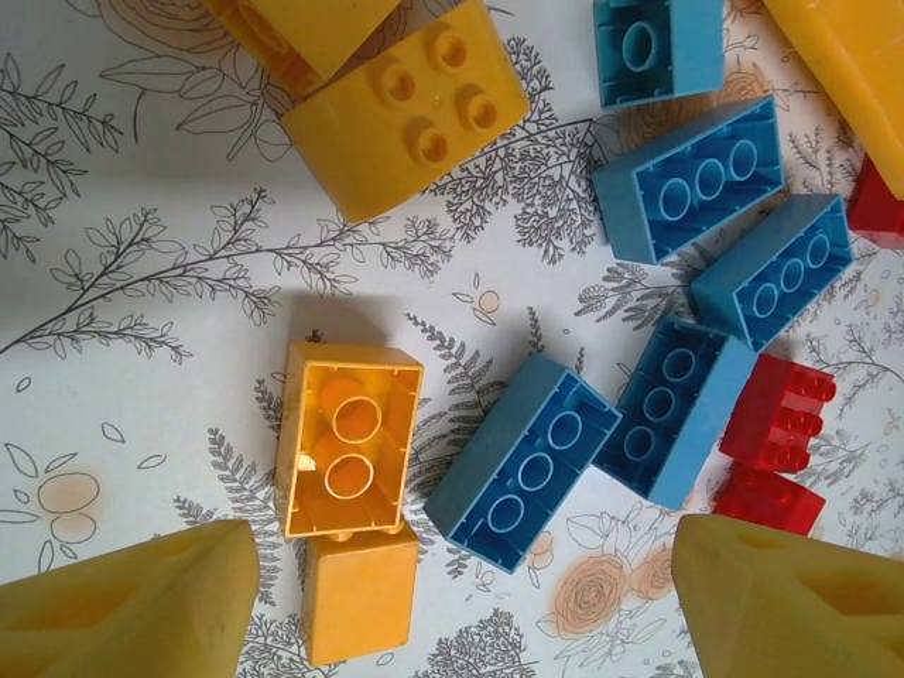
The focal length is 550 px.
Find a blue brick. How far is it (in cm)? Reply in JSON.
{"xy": [497, 497], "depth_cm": 17.0}
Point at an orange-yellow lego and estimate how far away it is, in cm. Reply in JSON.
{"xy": [382, 133], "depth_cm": 13.1}
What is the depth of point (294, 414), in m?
0.139
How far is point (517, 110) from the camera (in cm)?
14.7
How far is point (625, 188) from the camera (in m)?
0.166
